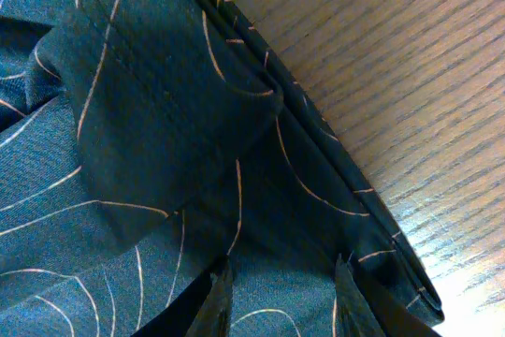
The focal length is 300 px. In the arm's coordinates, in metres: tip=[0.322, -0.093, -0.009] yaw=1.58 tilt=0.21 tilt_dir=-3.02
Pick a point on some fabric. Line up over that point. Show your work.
Fabric: pixel (163, 122)
Where the gripper would land: (281, 275)
Gap right in the picture: about -0.034 m
Gap up in the picture: about 0.048 m
Picture right, in the arm's axes = (cos(yaw), sin(yaw)) = (cos(1.58), sin(1.58)) = (-0.009, 1.000)
Picture up, in the arm's axes = (-sin(yaw), cos(yaw)) = (-1.000, -0.009)
Move = gap right * picture right + gap up * picture up = -0.034 * (-0.009, 1.000) + 0.048 * (-1.000, -0.009) = (-0.048, -0.034) m
Goal = tip + move = (0.322, -0.093) + (-0.048, -0.034) = (0.274, -0.127) m
Length of the move = sqrt((-0.048)^2 + (-0.034)^2) = 0.059 m
Already lined up (within 0.02 m)? 0.059 >= 0.02, so no
